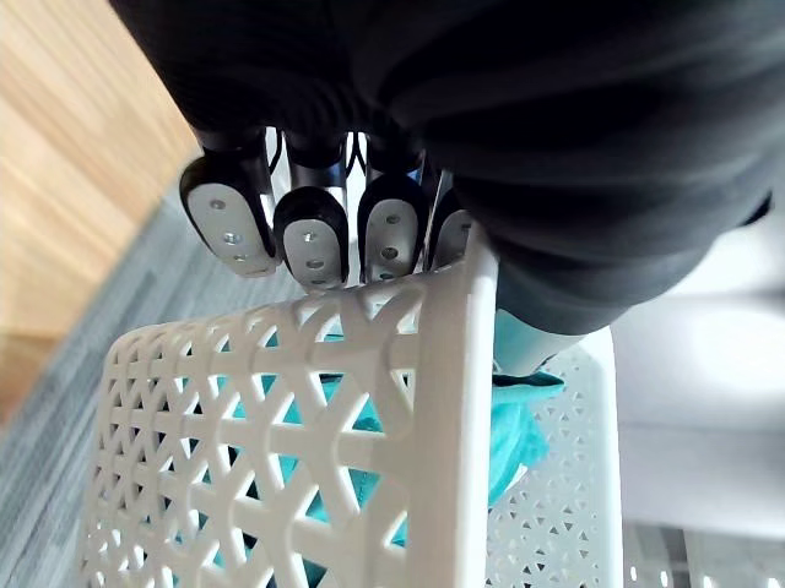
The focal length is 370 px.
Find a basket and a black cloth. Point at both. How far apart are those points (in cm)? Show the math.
Basket: at (209, 483), depth ≈ 11.0 cm
Black cloth: at (608, 134), depth ≈ 4.7 cm
Difference across the image ≈ 11.2 cm
Depth difference = 11.0 - 4.7 = 6.3 cm
Distance = √(difference across the image² + depth difference²) = √(11.2² + 6.3²) = 12.9 cm
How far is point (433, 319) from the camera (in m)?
0.074
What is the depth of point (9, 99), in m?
0.222
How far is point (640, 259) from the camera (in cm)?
6.6
